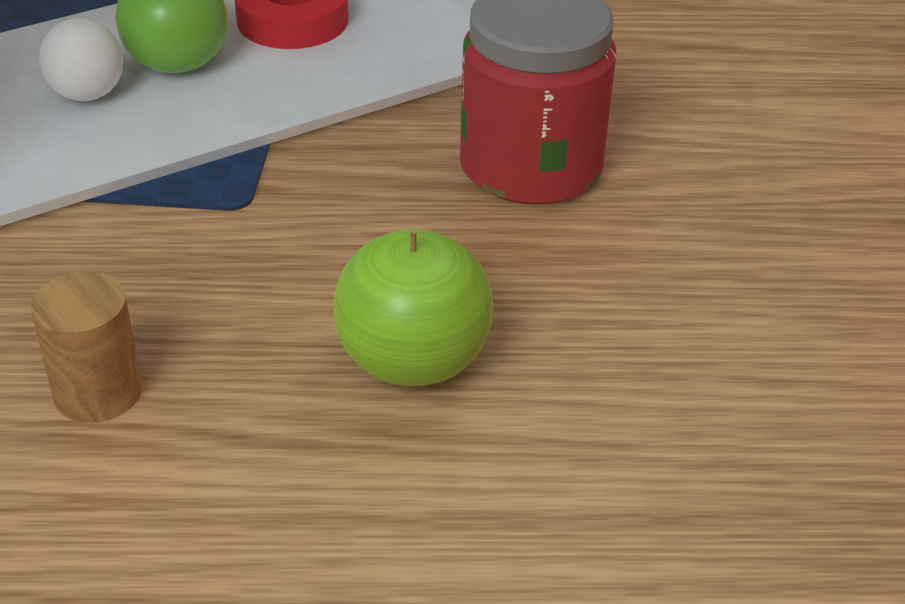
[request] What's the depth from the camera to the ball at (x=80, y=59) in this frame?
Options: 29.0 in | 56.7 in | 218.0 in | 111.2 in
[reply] 29.0 in
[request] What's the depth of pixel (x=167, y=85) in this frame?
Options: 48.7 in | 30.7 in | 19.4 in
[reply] 30.7 in
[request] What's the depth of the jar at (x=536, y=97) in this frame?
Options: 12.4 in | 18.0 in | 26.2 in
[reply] 26.2 in
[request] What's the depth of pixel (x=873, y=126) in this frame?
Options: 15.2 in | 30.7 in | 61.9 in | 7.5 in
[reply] 30.7 in
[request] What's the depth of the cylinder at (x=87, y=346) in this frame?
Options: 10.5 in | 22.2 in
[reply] 22.2 in
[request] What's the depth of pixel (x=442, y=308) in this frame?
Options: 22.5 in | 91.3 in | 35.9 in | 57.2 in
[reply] 22.5 in
